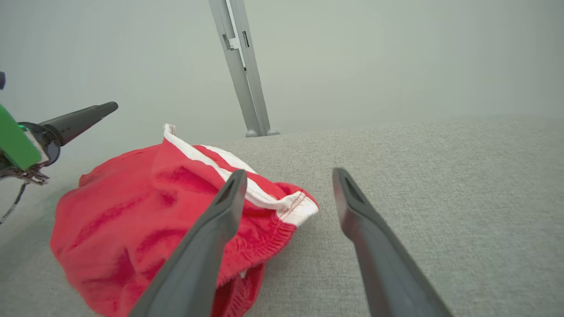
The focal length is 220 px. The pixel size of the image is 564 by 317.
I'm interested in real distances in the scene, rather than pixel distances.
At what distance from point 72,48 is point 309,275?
84.3 cm

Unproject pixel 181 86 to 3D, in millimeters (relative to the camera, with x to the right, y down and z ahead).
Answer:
(-285, -203, 609)

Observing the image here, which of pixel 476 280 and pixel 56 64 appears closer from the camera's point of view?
pixel 476 280

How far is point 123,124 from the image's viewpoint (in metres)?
0.70

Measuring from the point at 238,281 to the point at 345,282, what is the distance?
0.218 feet

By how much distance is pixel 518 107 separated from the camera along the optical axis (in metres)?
0.53

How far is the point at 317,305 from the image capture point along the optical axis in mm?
128

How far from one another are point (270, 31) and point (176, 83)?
0.30 metres

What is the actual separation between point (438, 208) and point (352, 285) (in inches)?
3.79

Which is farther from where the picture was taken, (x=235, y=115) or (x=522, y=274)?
(x=235, y=115)

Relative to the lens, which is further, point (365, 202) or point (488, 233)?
point (488, 233)

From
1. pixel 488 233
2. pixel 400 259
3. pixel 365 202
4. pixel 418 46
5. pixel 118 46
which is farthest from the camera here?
pixel 118 46

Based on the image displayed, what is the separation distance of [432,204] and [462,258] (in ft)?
0.16

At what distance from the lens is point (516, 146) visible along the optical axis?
22.1 centimetres

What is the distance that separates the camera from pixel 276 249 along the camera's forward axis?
0.400 feet

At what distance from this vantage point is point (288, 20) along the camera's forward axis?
0.49 metres

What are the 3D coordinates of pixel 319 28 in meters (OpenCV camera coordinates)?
(0.084, -0.292, 0.486)

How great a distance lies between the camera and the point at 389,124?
12.41 inches

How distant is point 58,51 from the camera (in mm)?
588

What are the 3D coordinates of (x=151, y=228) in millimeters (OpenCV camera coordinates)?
(-75, 41, 124)

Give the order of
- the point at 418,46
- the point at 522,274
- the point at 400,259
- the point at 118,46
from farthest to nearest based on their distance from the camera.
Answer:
the point at 118,46 > the point at 418,46 > the point at 522,274 > the point at 400,259

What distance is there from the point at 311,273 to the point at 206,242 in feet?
0.33

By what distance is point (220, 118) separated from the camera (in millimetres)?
655
